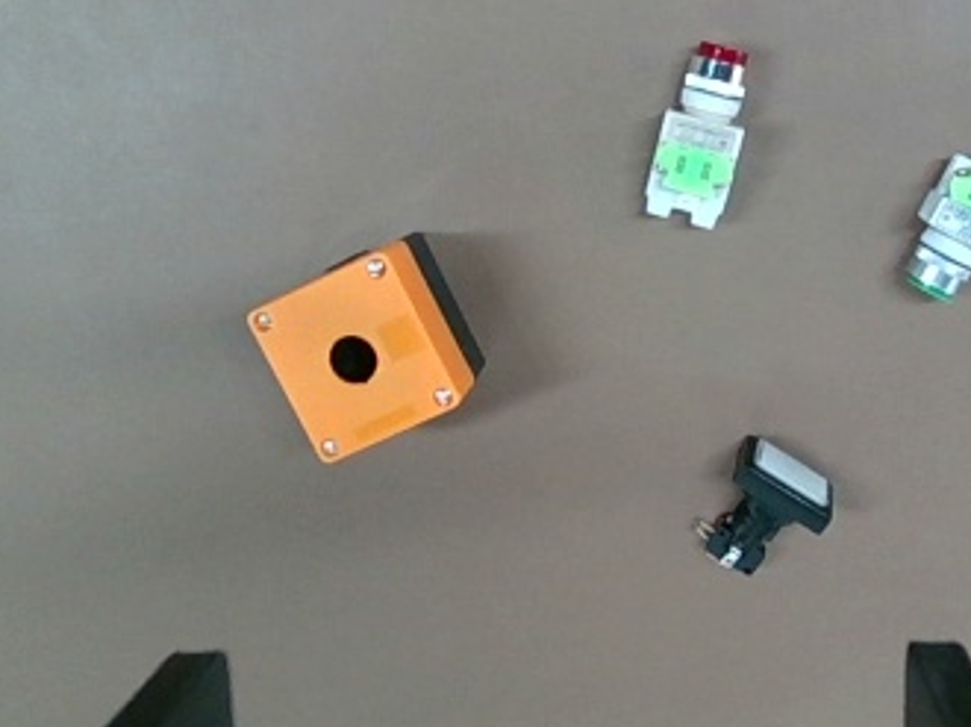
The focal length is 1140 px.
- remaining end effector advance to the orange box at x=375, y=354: 35.7 cm
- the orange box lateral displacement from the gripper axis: left by 11.5 cm
